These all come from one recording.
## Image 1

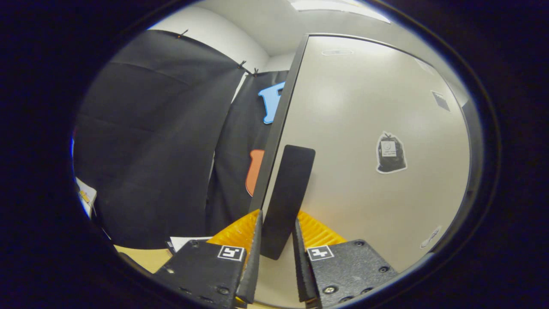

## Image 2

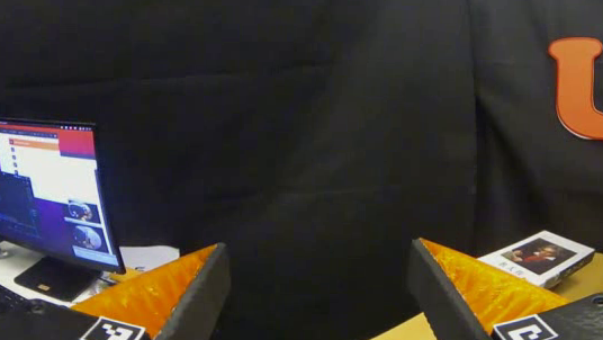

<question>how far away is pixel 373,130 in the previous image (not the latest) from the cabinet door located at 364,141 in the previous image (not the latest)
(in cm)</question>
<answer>Around 2.1 centimetres</answer>
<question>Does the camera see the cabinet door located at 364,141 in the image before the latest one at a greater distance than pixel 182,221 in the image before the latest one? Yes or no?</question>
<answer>No</answer>
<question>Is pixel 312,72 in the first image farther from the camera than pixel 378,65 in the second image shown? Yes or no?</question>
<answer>No</answer>
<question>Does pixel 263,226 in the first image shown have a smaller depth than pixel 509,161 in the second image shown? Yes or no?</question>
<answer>Yes</answer>
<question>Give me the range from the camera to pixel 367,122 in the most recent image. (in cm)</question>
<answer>Around 85.5 centimetres</answer>
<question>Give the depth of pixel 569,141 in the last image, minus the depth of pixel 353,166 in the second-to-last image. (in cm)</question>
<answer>60.4 centimetres</answer>
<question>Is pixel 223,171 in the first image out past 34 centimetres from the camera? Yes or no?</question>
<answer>Yes</answer>
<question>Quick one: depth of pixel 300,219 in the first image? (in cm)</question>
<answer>Around 11.2 centimetres</answer>
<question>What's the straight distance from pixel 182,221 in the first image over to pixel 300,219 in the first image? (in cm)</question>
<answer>Around 83.8 centimetres</answer>
